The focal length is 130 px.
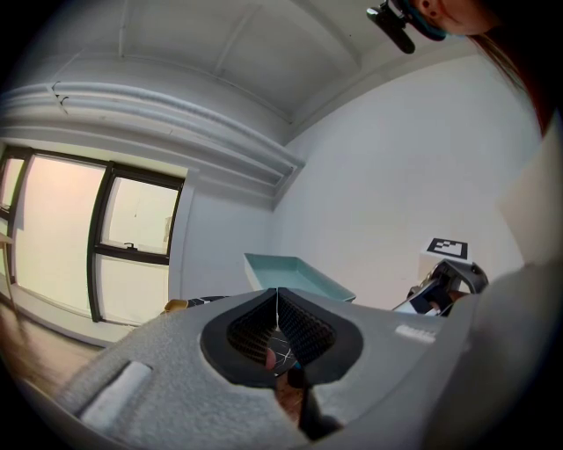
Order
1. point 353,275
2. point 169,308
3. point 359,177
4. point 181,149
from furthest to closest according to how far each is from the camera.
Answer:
point 181,149 → point 359,177 → point 353,275 → point 169,308

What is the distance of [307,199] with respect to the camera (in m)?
1.26

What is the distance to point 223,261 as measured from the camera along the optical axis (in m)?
1.25

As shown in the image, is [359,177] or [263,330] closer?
[263,330]

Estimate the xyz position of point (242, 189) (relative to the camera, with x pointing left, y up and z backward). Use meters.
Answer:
(0.445, 0.397, -1.476)

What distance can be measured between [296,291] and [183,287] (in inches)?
54.37

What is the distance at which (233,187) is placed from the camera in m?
1.41

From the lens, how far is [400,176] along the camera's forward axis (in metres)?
0.64

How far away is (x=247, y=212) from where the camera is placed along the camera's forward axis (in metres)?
1.48

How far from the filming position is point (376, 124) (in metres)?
0.77

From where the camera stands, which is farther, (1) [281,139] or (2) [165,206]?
(1) [281,139]

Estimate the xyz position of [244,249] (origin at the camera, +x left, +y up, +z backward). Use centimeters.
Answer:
(39.3, -28.1, -141.2)

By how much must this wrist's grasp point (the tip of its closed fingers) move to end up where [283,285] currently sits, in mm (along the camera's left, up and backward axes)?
(2, -79, -159)

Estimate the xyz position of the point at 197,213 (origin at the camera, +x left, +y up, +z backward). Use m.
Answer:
(0.801, 0.101, -1.154)

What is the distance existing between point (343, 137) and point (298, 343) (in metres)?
1.40

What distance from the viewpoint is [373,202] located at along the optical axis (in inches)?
30.40

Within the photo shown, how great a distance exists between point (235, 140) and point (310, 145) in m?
0.81

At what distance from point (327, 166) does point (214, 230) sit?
124.8cm

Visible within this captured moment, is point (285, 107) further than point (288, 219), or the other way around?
point (285, 107)

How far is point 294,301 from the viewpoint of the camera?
3.31 inches

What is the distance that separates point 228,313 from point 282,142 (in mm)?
2169

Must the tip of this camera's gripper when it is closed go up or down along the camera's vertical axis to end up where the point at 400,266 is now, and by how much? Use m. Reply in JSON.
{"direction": "down", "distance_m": 0.189}

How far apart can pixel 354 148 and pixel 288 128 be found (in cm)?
141.5

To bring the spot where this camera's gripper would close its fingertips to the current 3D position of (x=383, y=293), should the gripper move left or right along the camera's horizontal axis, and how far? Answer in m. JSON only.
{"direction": "right", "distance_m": 0.593}

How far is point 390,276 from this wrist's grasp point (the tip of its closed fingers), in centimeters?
83.7

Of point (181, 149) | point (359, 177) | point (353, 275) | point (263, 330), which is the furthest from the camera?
point (181, 149)

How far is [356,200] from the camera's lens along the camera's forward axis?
2.854 ft
